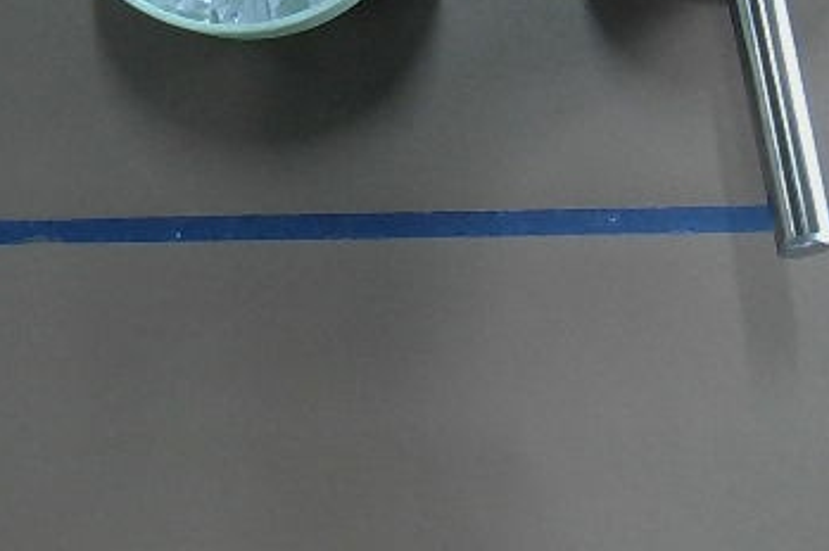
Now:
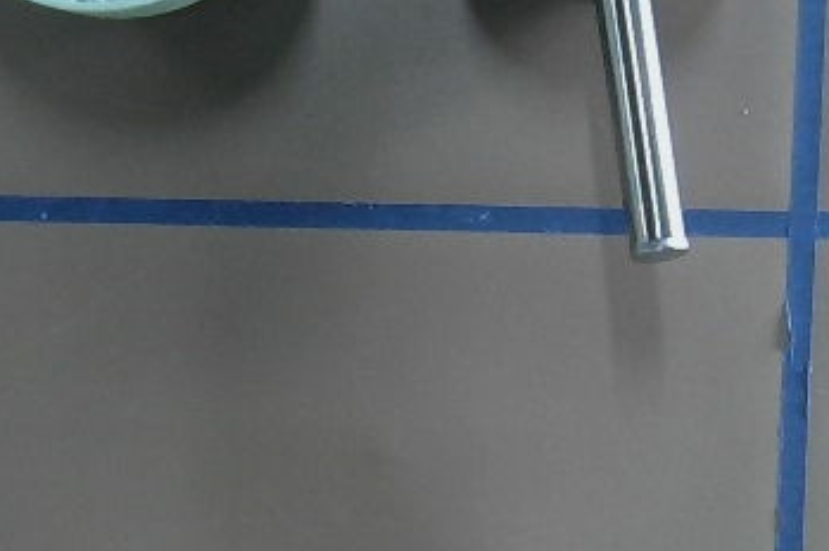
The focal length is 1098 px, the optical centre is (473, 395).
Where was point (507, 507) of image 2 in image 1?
[646, 505]
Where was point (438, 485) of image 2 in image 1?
[576, 486]
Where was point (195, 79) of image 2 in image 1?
[322, 96]
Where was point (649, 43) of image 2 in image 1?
[787, 44]
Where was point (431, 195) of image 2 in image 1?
[559, 201]
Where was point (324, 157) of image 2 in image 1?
[452, 167]
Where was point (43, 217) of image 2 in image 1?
[177, 237]
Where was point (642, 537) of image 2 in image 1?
[782, 531]
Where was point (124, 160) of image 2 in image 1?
[255, 178]
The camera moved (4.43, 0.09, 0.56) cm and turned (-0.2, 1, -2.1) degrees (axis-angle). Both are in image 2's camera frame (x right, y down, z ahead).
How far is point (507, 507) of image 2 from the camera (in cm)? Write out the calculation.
Same point in image 1: (646, 505)
Lens distortion: small
Corrected for the turn = (646, 505) rotated by (0.2, -1, 2.1) degrees = (622, 507)
Shift in x = 622 - 507 = 115 px
Pixels from centre = 622 - 473 = 149 px
Depth = (focal length * move right - pixels from centre * move ahead) / shift = (1098 * 4.43 - 149 * 0.56) / 115 = (4864.14 - 83.44) / 115 = 4780.7 / 115 = 41.6 cm
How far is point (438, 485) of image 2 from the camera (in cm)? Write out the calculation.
Same point in image 1: (576, 486)
Lens distortion: small
Corrected for the turn = (576, 486) rotated by (0.2, -1, 2.1) degrees = (553, 485)
Shift in x = 553 - 438 = 115 px
Pixels from centre = 553 - 473 = 80 px
Depth = (focal length * move right - pixels from centre * move ahead) / shift = (1098 * 4.43 - 80 * 0.56) / 115 = (4864.14 - 44.8) / 115 = 4819.34 / 115 = 41.9 cm
